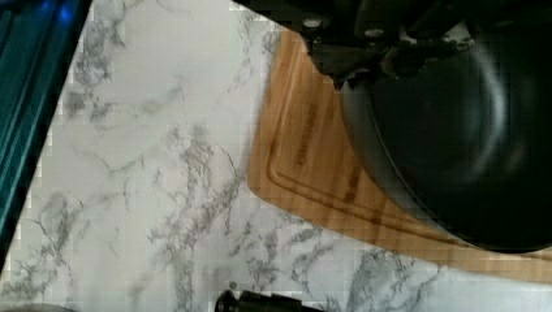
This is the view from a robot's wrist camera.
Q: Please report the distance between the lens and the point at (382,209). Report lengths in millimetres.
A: 292 millimetres.
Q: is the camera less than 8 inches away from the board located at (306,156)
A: Nope.
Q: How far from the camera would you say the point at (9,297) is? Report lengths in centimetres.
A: 34.7 centimetres.
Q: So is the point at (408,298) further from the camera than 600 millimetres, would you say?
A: Nope.
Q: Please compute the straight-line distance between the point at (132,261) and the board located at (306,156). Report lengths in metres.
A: 0.172 metres.
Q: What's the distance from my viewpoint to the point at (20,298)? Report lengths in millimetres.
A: 346 millimetres.
